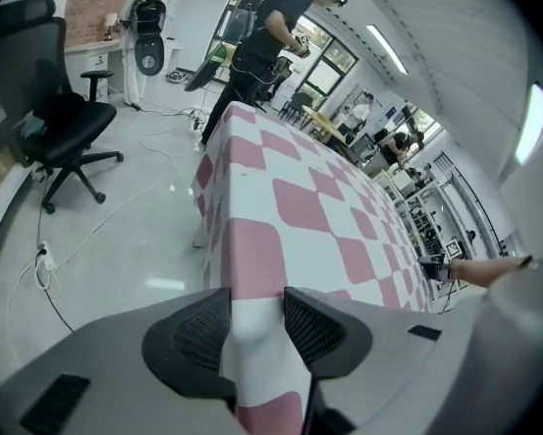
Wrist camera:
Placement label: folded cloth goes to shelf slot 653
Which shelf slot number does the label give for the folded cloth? The label gives shelf slot 653 for the folded cloth.
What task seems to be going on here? The gripper seems to be pinching the edge of the cloth, perhaps to adjust it on the table.
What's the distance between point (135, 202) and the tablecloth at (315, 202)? 1.183 metres
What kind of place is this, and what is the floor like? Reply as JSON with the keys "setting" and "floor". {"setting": "indoor workspace or lab", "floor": "shiny and pale grey"}
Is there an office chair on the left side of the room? Yes, a black one.
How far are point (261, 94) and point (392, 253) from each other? 3.221 metres
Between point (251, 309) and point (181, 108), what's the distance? 2.573 metres
